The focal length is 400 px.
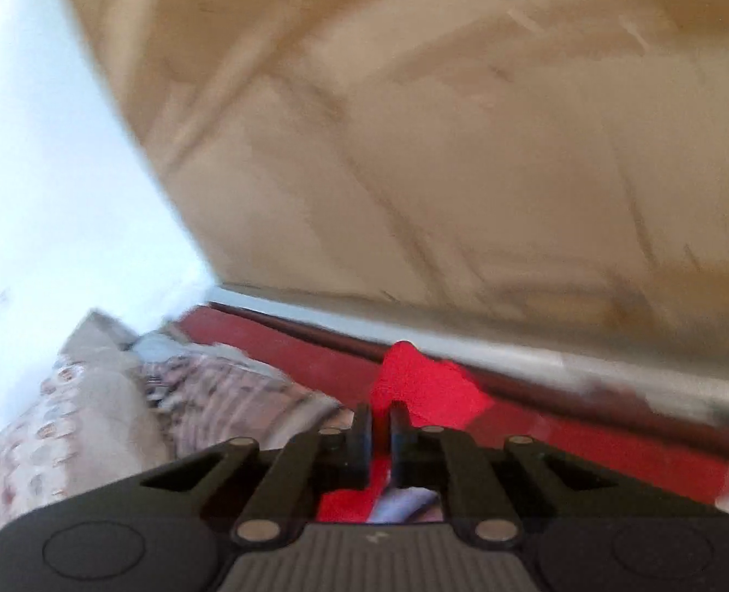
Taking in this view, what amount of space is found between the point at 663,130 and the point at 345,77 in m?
0.286

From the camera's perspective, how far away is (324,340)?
0.557 metres

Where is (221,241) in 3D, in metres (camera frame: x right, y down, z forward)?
(-0.383, -0.149, 1.036)

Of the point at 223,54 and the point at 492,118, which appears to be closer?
the point at 492,118

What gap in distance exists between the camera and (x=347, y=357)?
47.9cm

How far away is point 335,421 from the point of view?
288 millimetres

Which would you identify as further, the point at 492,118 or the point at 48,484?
the point at 48,484

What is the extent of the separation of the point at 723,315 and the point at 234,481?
330 mm

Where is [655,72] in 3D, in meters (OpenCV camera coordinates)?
(0.169, -0.135, 0.166)

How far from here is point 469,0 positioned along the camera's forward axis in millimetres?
221

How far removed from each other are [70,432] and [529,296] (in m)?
0.555

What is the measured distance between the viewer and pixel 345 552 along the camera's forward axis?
4.9 centimetres

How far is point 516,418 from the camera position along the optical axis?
291 mm

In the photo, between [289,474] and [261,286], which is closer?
[289,474]

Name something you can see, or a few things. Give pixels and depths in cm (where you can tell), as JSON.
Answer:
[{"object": "wooden wardrobe", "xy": [456, 128], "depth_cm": 31.1}, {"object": "red sweater", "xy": [424, 387]}]

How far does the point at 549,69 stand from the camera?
21.9cm

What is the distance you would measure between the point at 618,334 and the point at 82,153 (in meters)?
1.378

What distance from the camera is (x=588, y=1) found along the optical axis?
6.54 inches
